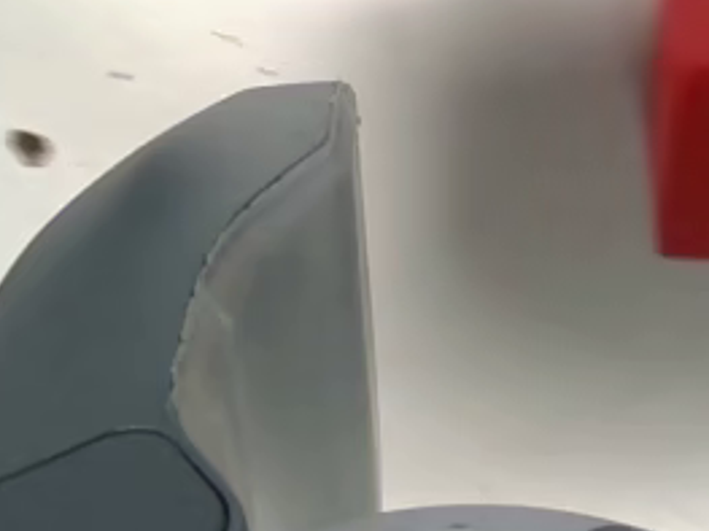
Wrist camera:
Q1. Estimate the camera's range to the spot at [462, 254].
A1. 9.7 in from the camera.

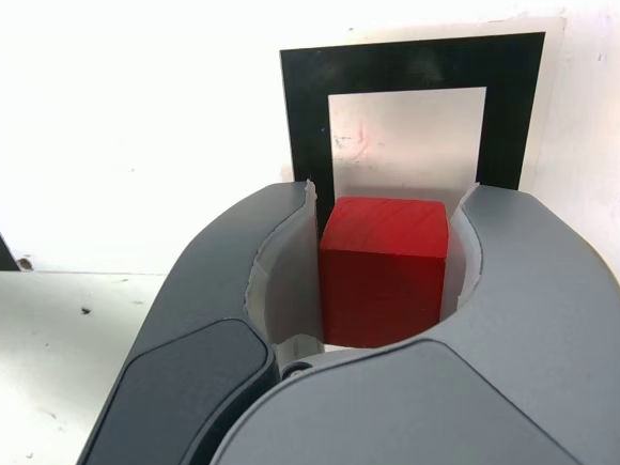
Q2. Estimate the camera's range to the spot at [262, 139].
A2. 7.1 in from the camera.

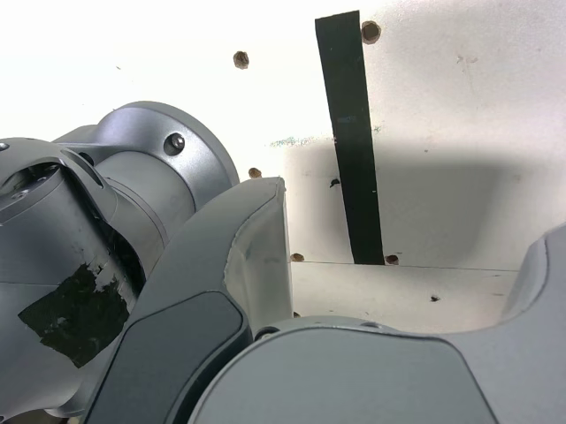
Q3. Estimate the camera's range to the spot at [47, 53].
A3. 8.2 in from the camera.

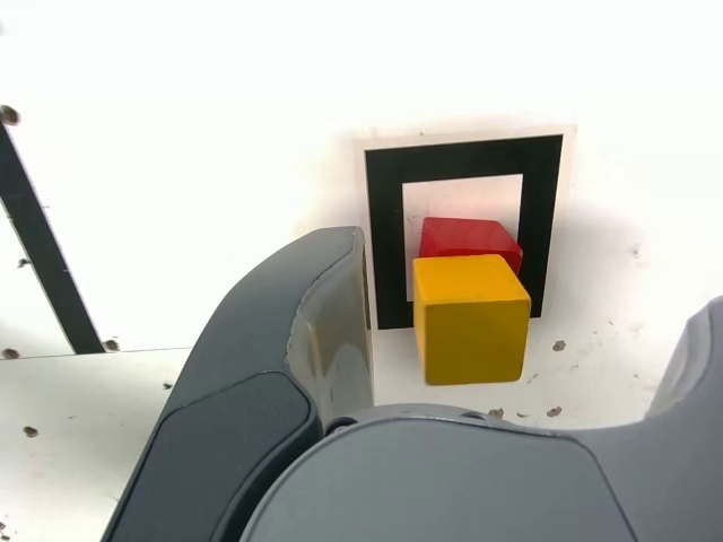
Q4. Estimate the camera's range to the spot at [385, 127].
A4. 8.3 in from the camera.

